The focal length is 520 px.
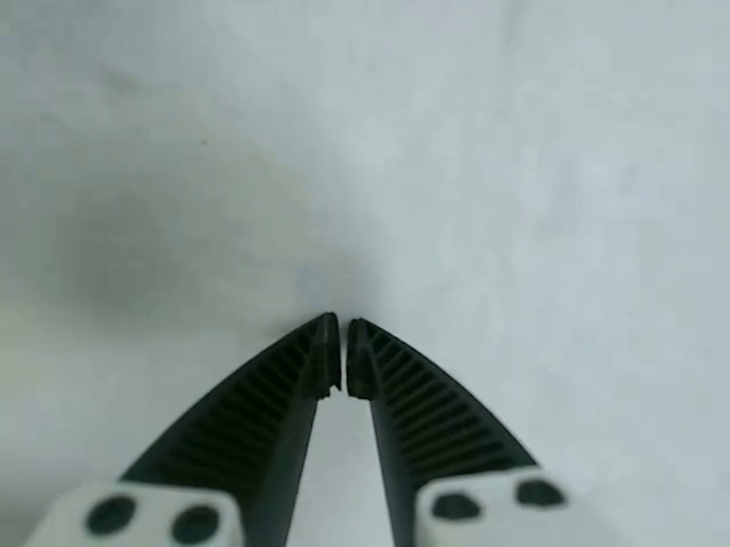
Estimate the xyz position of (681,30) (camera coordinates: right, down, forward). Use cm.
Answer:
(6.2, -4.5, 9.9)

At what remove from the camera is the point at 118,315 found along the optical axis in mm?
131

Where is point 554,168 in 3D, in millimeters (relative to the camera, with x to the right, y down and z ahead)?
(42, -21, 111)

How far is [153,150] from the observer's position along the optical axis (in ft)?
0.365

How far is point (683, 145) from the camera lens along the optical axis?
0.108 m

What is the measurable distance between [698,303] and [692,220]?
2.3cm

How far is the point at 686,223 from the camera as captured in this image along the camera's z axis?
0.382 ft

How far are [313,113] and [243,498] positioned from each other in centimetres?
7.3

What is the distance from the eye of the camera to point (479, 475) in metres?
0.082

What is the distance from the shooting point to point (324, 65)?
10.3cm

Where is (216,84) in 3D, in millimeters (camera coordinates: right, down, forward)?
(-29, -37, 105)

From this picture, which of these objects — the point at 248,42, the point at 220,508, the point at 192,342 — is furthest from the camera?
the point at 192,342

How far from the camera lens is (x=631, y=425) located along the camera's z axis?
14.3 centimetres

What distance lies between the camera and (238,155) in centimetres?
11.2

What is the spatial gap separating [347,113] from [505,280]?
0.054 m

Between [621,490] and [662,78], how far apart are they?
0.120m

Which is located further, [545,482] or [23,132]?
[23,132]

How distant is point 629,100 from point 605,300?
46 mm

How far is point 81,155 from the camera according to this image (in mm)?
112

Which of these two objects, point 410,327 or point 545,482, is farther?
point 410,327

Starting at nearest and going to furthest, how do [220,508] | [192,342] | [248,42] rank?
1. [220,508]
2. [248,42]
3. [192,342]

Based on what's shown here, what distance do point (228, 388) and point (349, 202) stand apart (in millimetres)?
47

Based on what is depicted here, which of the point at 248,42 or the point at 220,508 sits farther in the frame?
the point at 248,42
